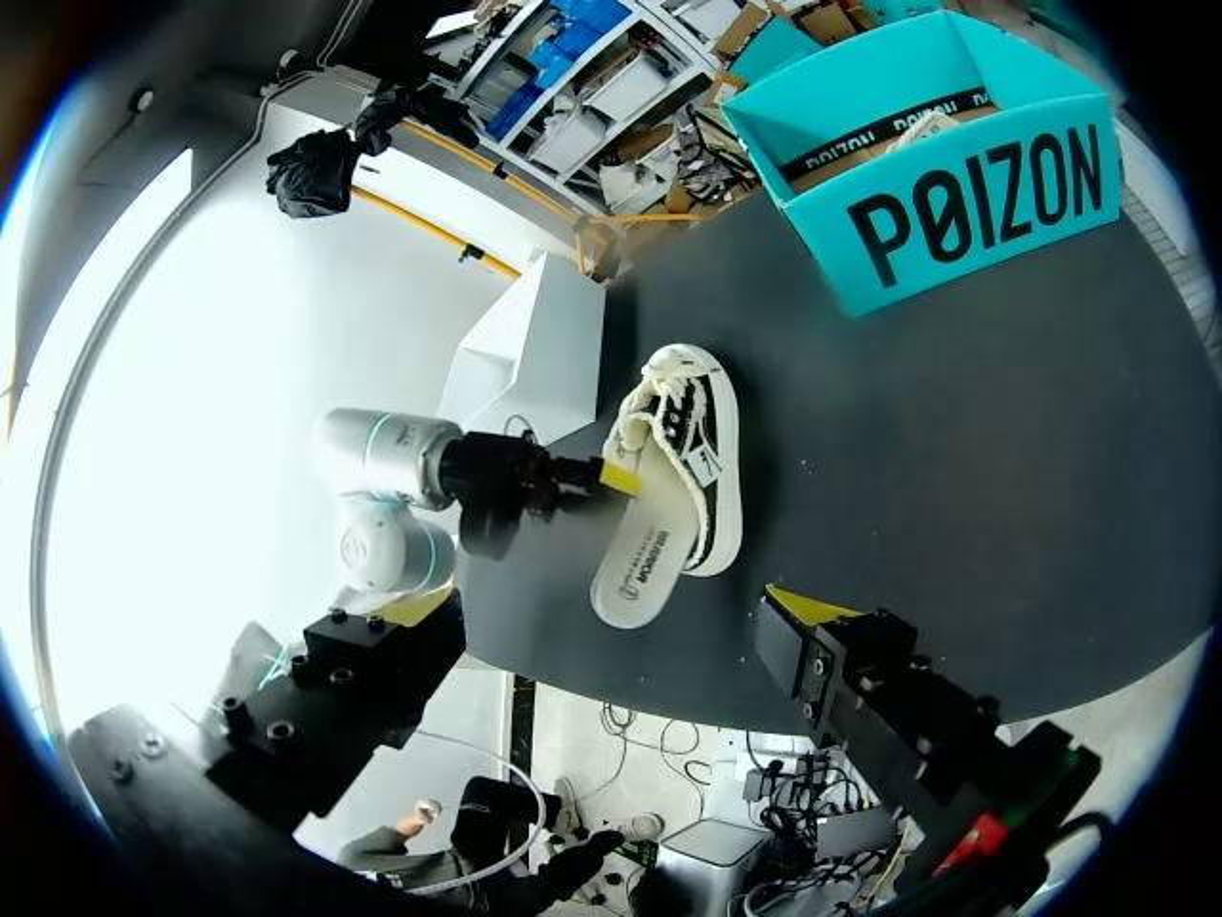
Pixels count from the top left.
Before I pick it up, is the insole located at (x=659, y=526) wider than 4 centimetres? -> yes
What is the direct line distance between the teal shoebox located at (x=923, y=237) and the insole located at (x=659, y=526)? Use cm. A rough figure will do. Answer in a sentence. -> The 3D distance between the teal shoebox located at (x=923, y=237) and the insole located at (x=659, y=526) comes to 34 centimetres.
